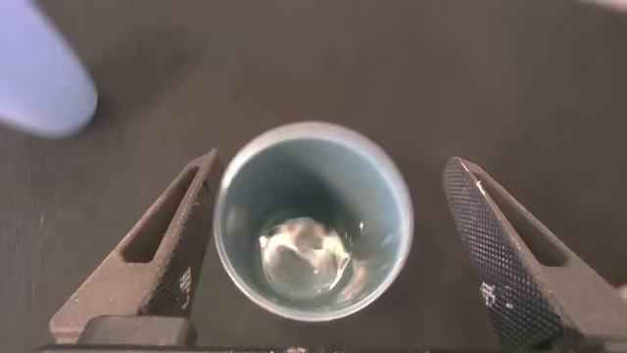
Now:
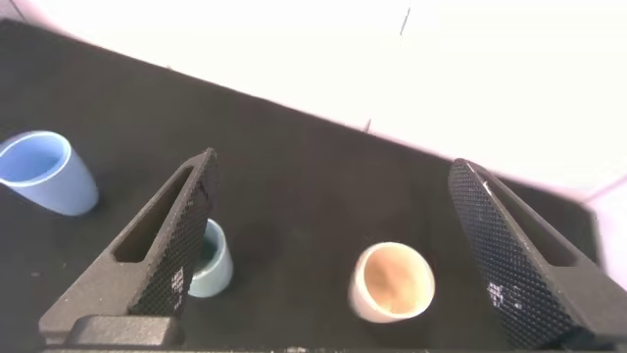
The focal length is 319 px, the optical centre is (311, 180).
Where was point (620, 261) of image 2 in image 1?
out of view
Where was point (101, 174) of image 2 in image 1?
[104, 62]
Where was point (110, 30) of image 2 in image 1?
out of view
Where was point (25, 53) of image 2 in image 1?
out of view
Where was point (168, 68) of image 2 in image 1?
out of view
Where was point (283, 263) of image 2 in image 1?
[447, 245]
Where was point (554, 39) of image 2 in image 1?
out of view
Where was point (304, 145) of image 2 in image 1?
[466, 18]
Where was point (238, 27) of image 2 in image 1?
out of view
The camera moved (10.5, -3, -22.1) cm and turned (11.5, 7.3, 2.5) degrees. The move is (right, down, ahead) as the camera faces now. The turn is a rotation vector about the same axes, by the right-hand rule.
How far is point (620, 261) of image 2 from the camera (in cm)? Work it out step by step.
In image 1: out of view, so can't triangulate
Depth by eye ≈ 45.1 cm
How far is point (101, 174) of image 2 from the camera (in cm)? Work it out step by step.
In image 1: (104, 62)
Lens distortion: small
With the camera's turn undone = (104, 62) rotated by (-11.5, -7.3, -2.5) degrees = (50, 133)
Shift in x = 50 − 101 = -51 px
Pixels from centre = 50 − 311 = -261 px
Depth = (focal length × move right − pixels from centre × move ahead) / shift = (319 × 10.5 − (-261) × (-22.1)) / (-51) = (3349.5 − 5768.1) / (-51) = -2418.6 / (-51) = 47.4 cm
